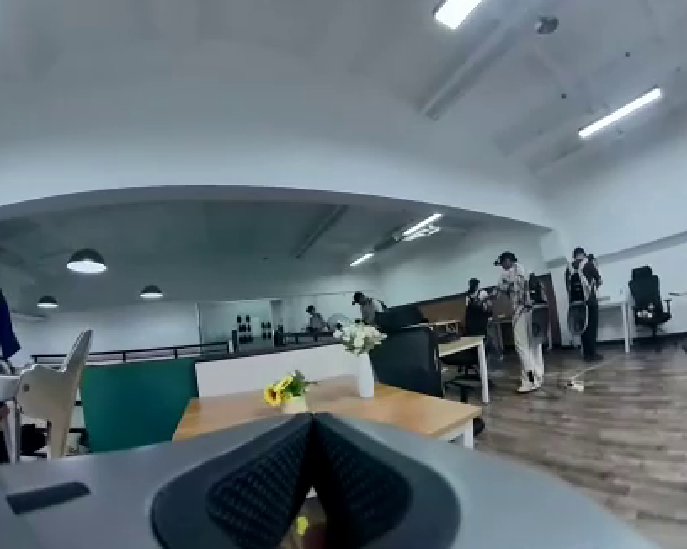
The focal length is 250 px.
Out of pixel (167,85) and pixel (137,413), the one further from the camera is pixel (167,85).
In the depth comparison of pixel (356,132) and pixel (502,305), the closer one is pixel (356,132).
Pixel (463,401) appears at a camera distance of 1.4 meters.
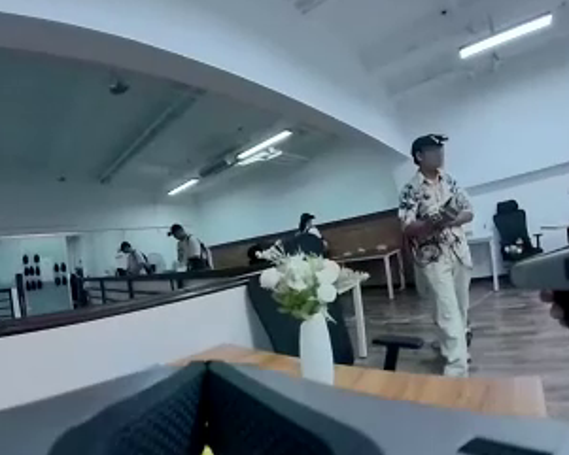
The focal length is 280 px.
Out of pixel (180,67) and pixel (276,70), the one further from the camera is pixel (276,70).
In the depth comparison of pixel (411,219) and pixel (329,4), the closer one is pixel (411,219).
Pixel (121,168) appears at a camera distance of 4.8 meters.
